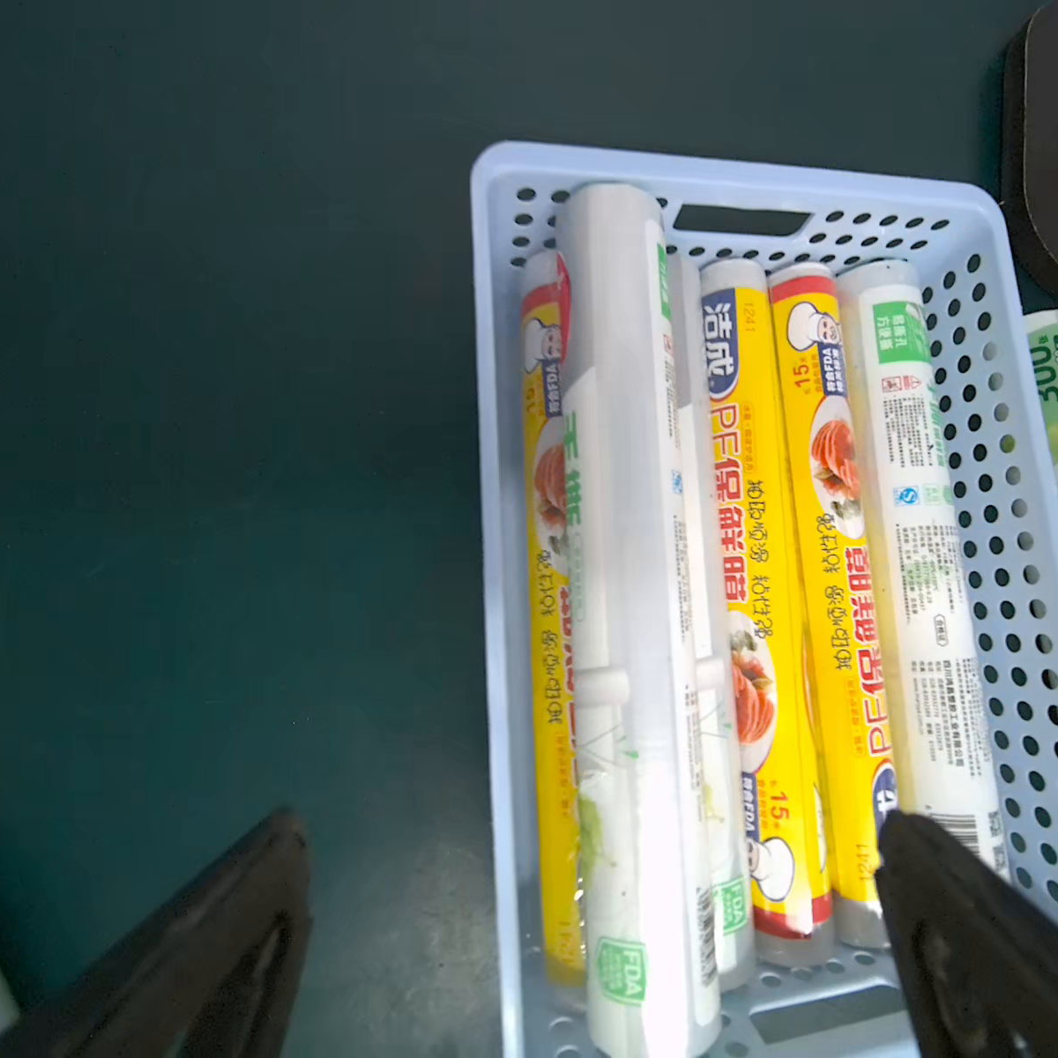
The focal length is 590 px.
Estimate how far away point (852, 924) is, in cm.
26.1
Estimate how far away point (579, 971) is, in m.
0.231
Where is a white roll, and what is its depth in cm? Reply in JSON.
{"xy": [649, 916], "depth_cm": 19.7}
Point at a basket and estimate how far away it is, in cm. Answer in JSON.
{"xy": [849, 218], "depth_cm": 28.3}
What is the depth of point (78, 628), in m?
0.250
